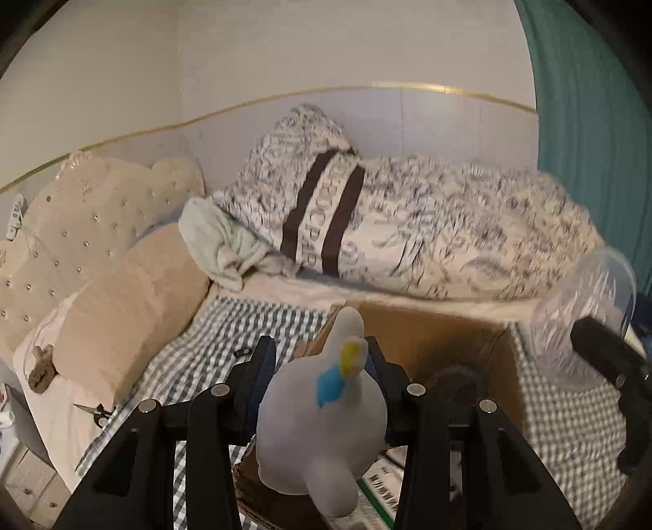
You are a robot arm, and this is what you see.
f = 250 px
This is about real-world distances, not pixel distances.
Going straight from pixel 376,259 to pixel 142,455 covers forty-eight centimetres.
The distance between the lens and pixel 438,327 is twenty-eight centimetres.
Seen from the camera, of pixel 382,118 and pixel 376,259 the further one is pixel 382,118.
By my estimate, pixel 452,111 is eighty-four centimetres from the camera.
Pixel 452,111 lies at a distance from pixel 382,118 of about thirty-five centimetres.
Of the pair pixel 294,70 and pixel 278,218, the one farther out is pixel 294,70.
